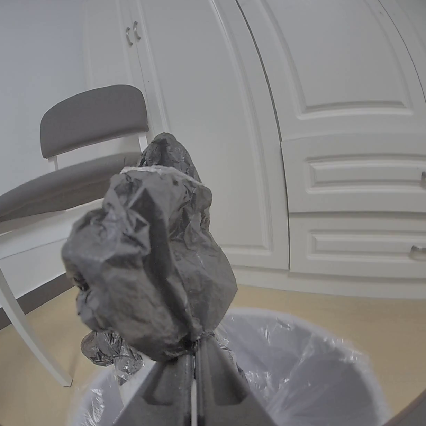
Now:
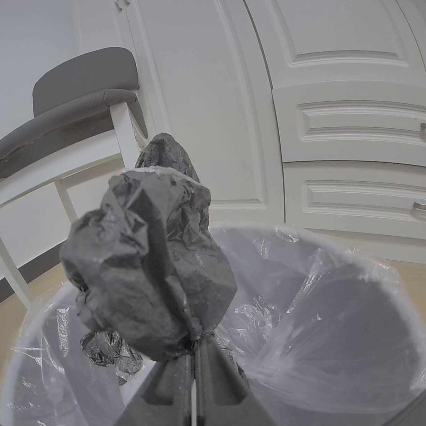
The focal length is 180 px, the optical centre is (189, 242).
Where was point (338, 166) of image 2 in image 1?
[341, 216]
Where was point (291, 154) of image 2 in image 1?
[297, 206]
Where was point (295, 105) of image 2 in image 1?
[303, 158]
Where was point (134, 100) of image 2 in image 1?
hidden
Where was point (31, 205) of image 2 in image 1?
[32, 235]
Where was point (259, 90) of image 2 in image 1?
[267, 140]
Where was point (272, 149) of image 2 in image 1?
[278, 199]
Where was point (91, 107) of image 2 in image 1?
[111, 170]
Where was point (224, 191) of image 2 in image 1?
[231, 237]
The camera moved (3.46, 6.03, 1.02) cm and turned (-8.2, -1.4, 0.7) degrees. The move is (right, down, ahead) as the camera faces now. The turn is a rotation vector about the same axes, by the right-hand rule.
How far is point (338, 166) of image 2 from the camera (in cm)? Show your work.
Same point in image 1: (341, 216)
Lens distortion: too large to triangulate
Depth by eye ~ 32.9 cm
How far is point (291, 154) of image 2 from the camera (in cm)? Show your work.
Same point in image 1: (297, 206)
Lens distortion: too large to triangulate
Depth by eye ~ 37.7 cm
